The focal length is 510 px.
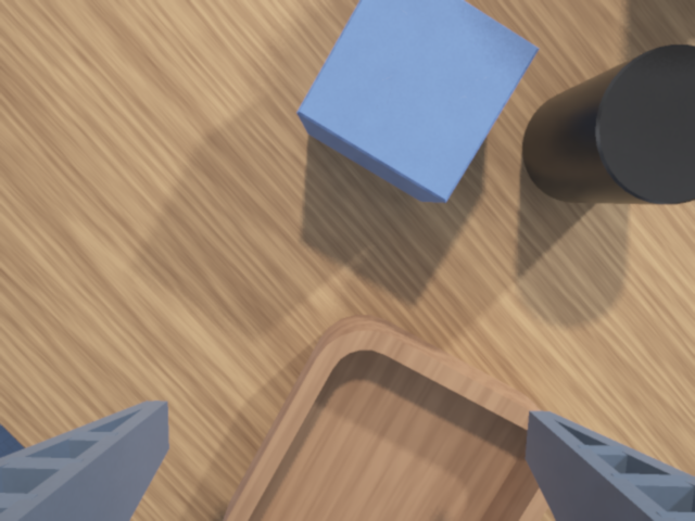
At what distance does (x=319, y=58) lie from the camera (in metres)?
0.19

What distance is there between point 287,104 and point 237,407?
12.0 centimetres

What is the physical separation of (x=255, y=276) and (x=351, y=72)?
0.293ft

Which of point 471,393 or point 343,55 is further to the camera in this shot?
point 471,393

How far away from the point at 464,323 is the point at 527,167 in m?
0.06

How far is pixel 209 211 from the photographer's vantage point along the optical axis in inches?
7.71

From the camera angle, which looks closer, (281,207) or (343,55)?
(343,55)

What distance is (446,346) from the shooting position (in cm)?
20.3

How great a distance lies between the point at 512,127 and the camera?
0.19m

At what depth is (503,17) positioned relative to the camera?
0.19 meters

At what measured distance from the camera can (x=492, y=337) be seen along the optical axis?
0.20 m

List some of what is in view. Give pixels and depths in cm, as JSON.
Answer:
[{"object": "cube", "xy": [415, 90], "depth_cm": 14.3}, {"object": "tray", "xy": [391, 437], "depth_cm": 20.4}, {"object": "cylinder", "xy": [620, 134], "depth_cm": 13.7}]

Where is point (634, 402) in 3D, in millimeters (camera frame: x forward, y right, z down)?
(207, 116, 57)

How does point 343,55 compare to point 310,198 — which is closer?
point 343,55

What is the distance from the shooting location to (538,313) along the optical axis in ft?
0.66

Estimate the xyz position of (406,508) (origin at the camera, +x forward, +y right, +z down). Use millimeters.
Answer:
(208, 24, 101)

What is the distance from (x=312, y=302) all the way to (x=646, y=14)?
0.16 meters

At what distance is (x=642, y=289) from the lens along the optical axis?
0.20 meters
